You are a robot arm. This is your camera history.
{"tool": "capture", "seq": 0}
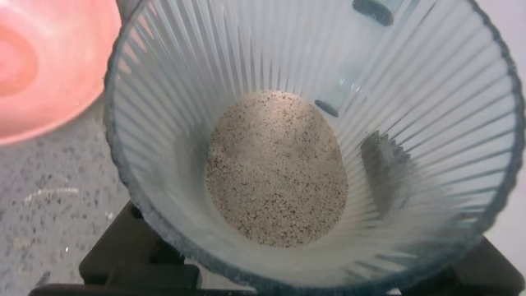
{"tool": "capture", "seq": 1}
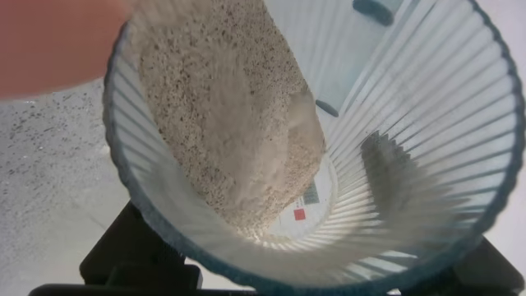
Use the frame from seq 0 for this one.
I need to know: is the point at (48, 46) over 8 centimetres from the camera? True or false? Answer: true
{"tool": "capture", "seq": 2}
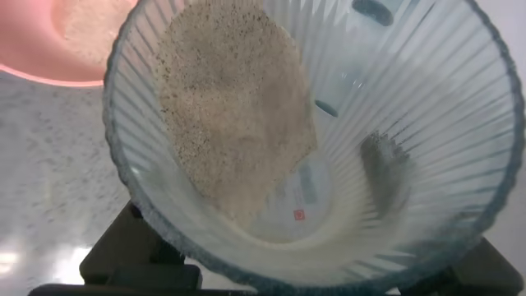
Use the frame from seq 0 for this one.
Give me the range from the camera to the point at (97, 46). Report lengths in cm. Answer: about 17.9 centimetres
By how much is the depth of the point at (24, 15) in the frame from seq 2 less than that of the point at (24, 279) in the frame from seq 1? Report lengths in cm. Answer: 19.1 centimetres
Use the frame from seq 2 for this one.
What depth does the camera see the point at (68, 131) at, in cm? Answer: about 21.7 centimetres
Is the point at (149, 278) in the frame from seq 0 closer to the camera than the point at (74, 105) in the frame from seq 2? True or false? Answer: true
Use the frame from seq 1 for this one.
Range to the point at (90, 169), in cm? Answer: about 30.5 centimetres
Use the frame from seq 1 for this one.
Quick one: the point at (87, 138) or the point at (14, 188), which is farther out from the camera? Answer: the point at (87, 138)
